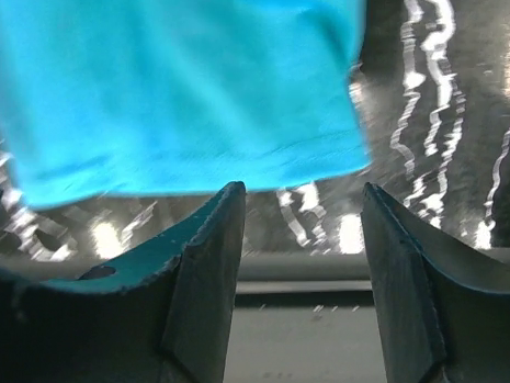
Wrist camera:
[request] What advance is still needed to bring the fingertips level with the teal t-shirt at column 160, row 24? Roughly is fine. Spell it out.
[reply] six centimetres
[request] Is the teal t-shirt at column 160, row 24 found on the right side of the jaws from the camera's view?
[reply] no
